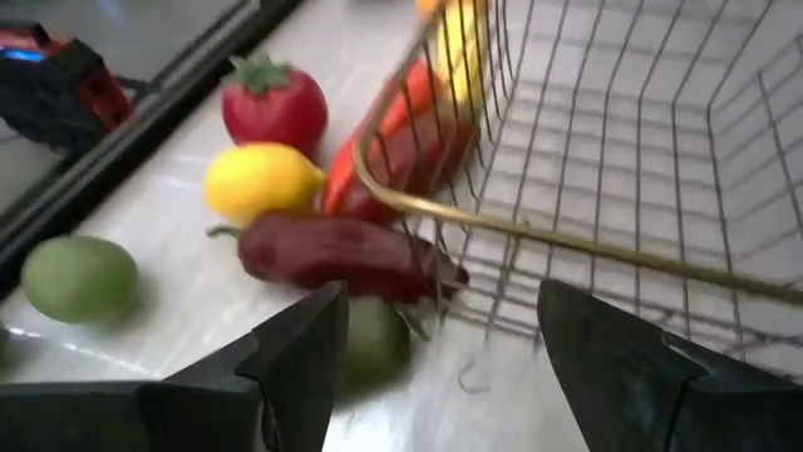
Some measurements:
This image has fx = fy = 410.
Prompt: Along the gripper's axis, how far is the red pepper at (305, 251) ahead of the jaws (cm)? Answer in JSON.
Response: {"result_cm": 10.1}

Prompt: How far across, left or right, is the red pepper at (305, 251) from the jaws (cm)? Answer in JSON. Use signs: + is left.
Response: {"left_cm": 6.3}

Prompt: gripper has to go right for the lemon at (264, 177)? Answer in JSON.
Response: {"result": false}

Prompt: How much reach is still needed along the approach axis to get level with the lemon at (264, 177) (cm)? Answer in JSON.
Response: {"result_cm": 13.4}

